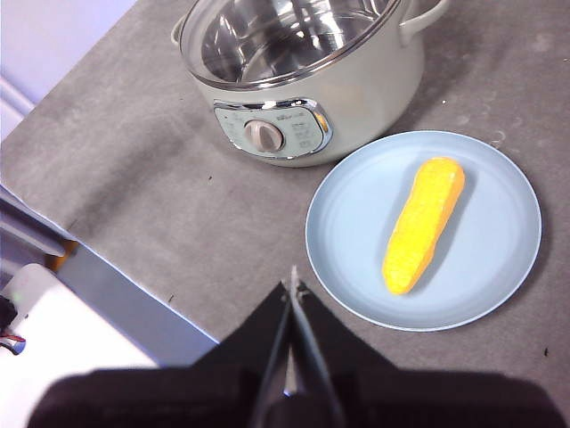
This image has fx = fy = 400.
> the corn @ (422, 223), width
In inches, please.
1.5 inches
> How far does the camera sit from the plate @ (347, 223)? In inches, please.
15.9 inches
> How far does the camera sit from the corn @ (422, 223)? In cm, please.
34.2 centimetres
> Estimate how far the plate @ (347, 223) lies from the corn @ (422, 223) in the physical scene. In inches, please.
3.3 inches
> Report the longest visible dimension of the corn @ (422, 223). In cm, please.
13.1 centimetres
